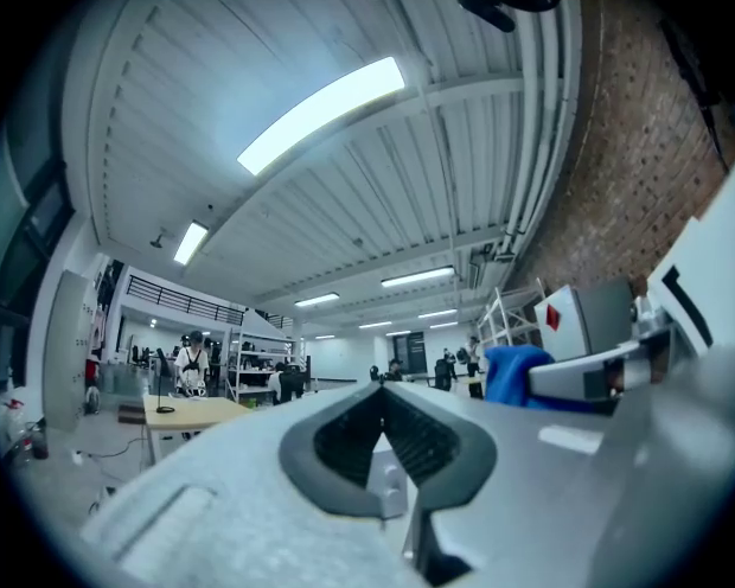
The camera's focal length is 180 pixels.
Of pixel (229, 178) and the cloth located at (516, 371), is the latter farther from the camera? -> Nope
